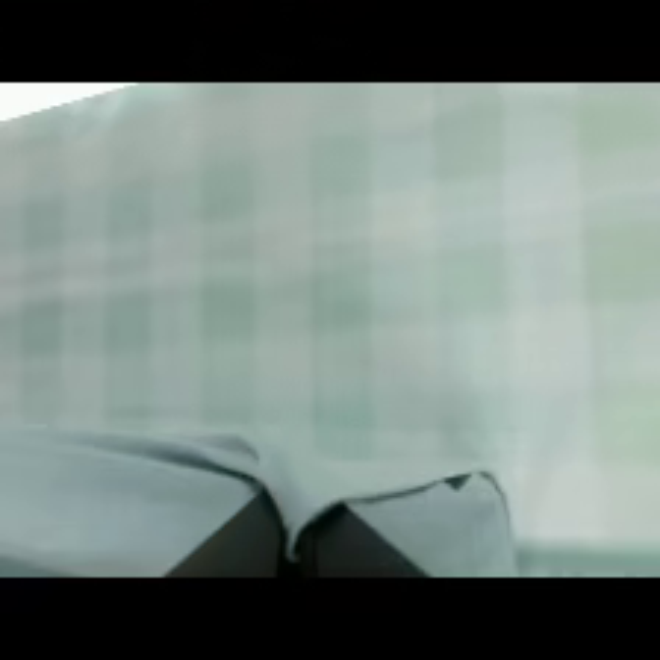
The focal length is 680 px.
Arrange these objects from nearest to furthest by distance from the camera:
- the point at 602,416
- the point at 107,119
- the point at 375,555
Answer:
the point at 375,555 → the point at 602,416 → the point at 107,119

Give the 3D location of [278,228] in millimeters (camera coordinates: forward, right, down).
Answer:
(454, -5, -93)

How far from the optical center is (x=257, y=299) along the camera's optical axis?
17.92 inches

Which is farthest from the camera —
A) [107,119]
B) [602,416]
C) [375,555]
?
[107,119]

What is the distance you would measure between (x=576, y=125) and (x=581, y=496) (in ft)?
0.69

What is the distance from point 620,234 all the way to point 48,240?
0.40 meters

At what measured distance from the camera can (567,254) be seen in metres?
0.38

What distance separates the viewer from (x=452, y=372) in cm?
40.0

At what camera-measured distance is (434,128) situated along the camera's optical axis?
0.42m

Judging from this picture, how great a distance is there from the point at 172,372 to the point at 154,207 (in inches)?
4.86

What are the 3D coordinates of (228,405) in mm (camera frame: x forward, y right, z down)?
(456, -39, 26)

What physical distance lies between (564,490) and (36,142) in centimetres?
46.6

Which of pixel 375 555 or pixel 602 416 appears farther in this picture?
pixel 602 416

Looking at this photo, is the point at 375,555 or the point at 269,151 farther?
the point at 269,151

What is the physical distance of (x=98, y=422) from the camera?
1.628ft

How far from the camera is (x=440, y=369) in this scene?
0.40 metres

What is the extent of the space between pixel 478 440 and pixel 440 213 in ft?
0.46

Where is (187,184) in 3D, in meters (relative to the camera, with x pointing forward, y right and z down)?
(0.486, -0.072, -0.132)

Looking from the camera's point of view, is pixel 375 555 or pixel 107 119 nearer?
pixel 375 555

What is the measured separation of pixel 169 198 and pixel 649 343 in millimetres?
326

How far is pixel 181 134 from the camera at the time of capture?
49.2 cm

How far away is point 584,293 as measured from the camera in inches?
14.85

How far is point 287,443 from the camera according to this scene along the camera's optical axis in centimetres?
43.7
